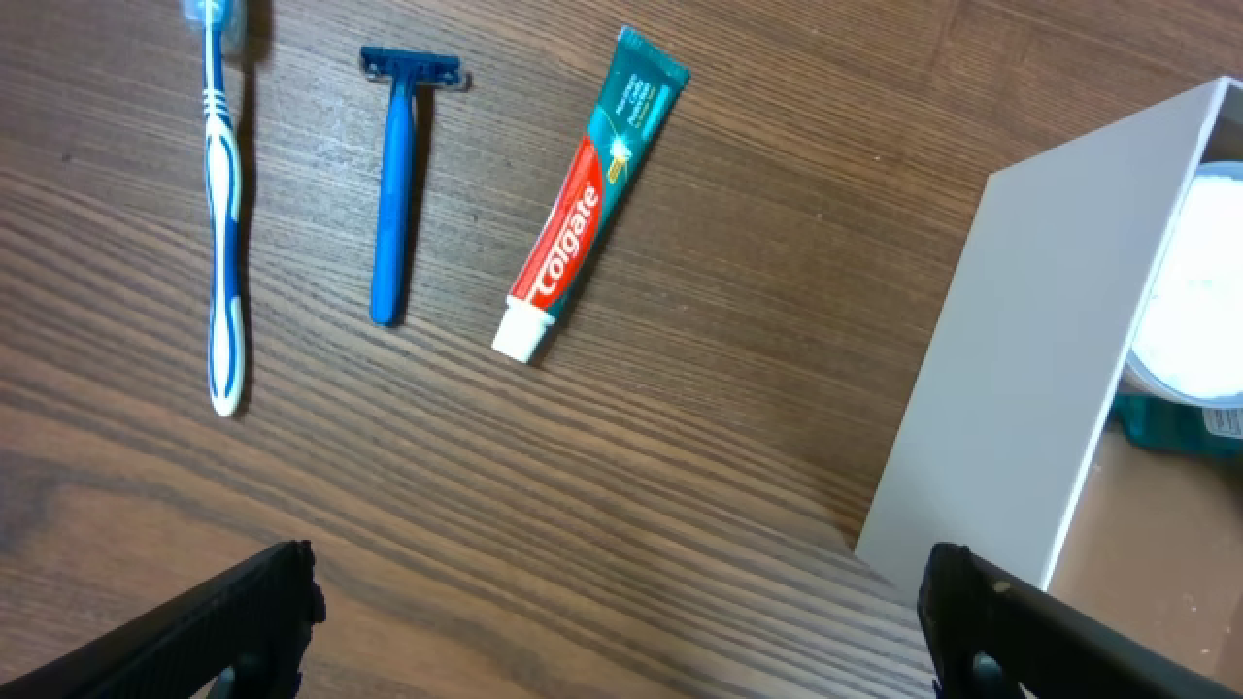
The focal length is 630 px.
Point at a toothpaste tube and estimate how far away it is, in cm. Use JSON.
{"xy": [645, 84], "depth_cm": 26.2}
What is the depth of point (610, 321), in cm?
27.2
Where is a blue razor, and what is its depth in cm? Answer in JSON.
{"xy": [412, 68], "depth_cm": 25.6}
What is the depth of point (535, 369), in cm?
27.0
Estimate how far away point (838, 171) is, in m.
0.278
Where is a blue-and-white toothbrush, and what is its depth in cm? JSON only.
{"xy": [222, 323], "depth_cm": 25.5}
